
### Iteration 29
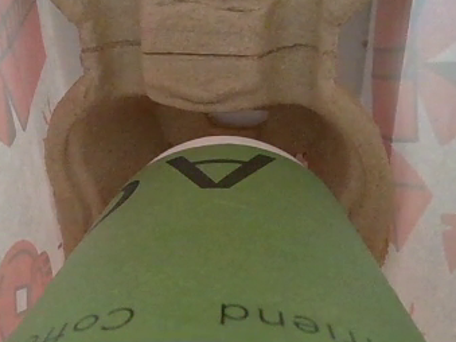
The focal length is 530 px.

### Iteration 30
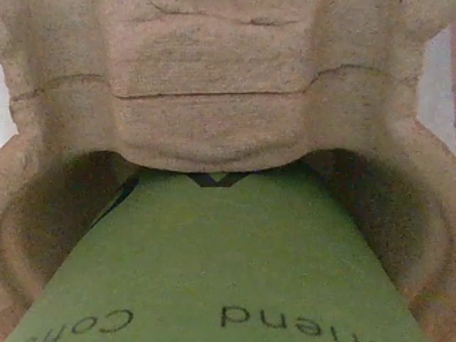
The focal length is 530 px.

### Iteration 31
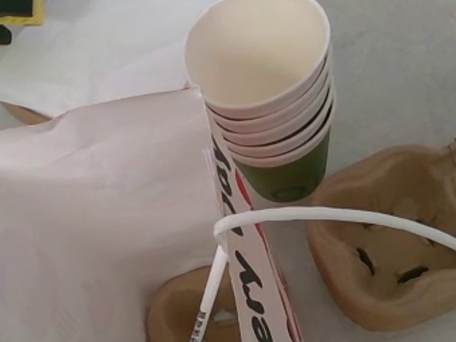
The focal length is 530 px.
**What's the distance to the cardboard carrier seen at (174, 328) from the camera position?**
~0.385 m.

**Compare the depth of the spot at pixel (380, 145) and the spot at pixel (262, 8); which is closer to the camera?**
The spot at pixel (262, 8).

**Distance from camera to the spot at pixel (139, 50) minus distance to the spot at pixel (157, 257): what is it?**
~0.132 m.

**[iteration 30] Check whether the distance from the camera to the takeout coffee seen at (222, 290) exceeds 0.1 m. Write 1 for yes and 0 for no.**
0

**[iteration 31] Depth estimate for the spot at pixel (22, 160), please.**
~0.222 m.

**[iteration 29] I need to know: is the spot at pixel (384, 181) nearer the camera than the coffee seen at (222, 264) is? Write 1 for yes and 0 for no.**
0

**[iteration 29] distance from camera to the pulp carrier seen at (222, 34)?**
~0.150 m.

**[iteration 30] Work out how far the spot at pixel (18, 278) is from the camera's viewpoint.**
~0.112 m.

